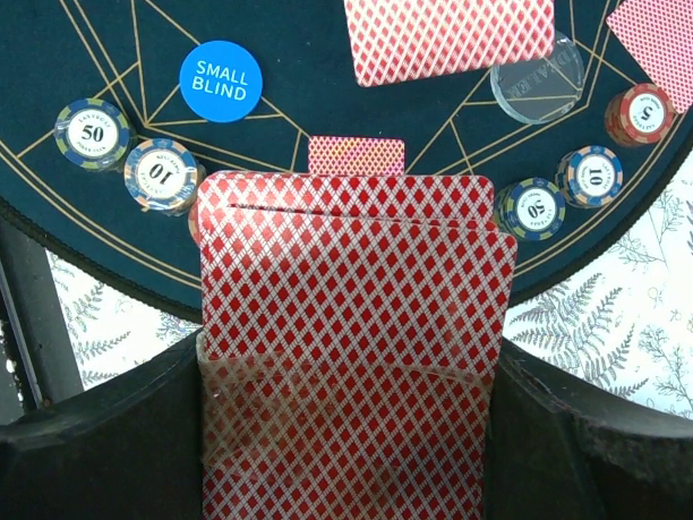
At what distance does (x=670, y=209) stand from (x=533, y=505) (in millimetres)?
352

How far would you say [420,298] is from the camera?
0.104 metres

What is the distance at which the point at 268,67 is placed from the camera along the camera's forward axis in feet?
1.020

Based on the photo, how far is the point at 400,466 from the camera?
0.108m

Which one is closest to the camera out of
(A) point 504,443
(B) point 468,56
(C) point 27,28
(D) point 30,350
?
(A) point 504,443

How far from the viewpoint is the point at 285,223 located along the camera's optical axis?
0.101 meters

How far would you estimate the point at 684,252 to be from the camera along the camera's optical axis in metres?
0.359

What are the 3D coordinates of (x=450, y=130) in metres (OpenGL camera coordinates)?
(0.069, 0.086, -0.328)

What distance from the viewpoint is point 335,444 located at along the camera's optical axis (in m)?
0.107

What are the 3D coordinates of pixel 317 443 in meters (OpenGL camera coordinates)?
(-0.006, -0.040, -0.107)

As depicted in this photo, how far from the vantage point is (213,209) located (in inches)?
4.00

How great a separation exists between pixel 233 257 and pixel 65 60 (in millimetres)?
268

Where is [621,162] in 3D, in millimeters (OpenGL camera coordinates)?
(194, 69, -344)

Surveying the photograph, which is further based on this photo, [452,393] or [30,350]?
[30,350]

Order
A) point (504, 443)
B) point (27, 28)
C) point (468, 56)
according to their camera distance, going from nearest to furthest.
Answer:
point (504, 443) < point (468, 56) < point (27, 28)

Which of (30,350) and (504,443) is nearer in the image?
(504,443)

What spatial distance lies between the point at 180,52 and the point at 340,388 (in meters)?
0.272

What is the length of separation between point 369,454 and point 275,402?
24 millimetres

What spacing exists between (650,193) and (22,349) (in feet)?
1.436

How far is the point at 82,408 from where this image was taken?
79mm

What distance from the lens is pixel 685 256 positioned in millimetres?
359

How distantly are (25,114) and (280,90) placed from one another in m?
0.151

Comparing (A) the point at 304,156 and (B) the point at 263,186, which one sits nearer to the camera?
(B) the point at 263,186
